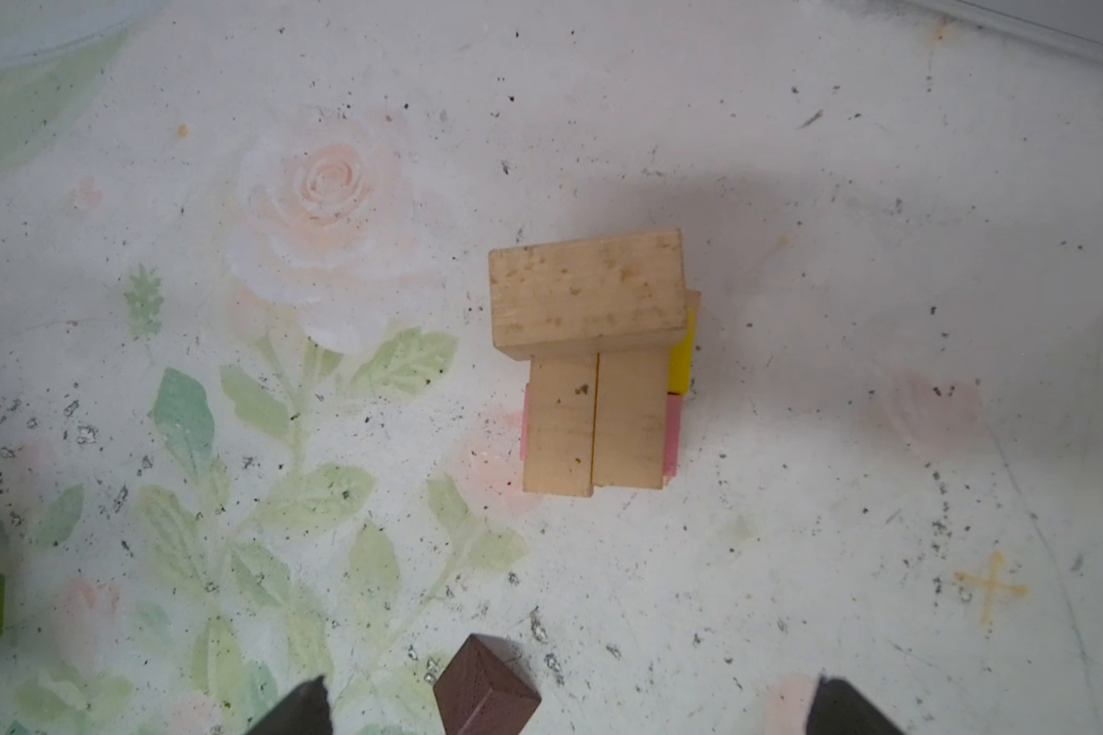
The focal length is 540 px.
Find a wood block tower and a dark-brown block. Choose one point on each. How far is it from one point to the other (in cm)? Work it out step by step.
Wood block tower: pixel (594, 305), depth ≈ 16.2 cm
Dark-brown block: pixel (486, 701), depth ≈ 21.5 cm
Gap across the image ≈ 14.3 cm
Depth gap = 21.5 − 16.2 = 5.3 cm
Distance = √(gap across the image² + depth gap²) = √(14.3² + 5.3²) = 15.3 cm
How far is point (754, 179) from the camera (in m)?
0.23
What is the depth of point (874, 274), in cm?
22.2
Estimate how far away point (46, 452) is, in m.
0.27
